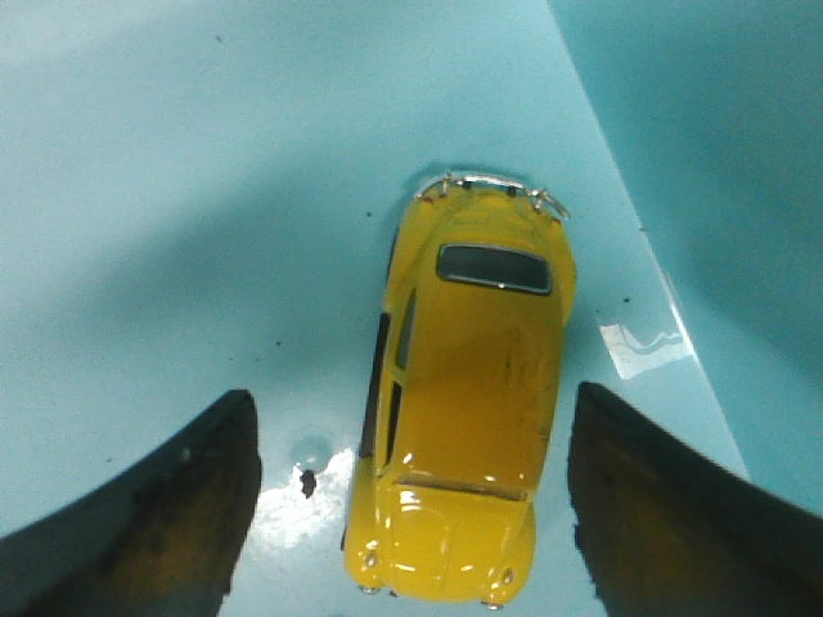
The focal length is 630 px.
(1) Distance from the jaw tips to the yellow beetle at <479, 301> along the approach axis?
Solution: 2.9 centimeters
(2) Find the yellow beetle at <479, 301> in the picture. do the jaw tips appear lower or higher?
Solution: lower
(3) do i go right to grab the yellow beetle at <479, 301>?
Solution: yes
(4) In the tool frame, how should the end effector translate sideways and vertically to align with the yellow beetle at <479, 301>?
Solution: right by 1.5 centimeters and up by 2.0 centimeters
